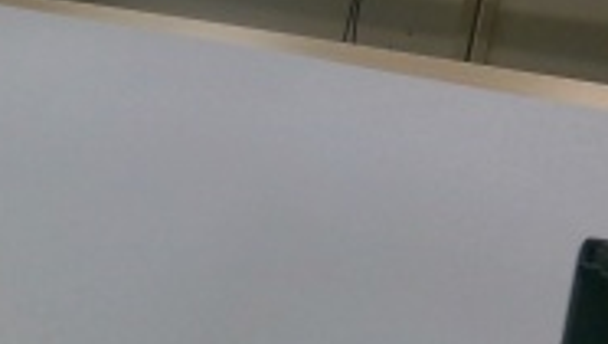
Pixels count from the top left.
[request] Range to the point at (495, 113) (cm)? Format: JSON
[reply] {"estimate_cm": 43}
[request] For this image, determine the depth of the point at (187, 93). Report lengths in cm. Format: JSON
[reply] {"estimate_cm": 42}
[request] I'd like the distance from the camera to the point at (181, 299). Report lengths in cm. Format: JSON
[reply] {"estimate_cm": 25}
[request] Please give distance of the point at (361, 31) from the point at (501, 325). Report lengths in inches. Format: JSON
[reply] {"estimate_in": 56}
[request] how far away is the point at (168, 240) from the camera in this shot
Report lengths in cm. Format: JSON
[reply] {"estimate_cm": 28}
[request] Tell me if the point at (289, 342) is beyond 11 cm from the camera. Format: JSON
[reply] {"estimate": true}
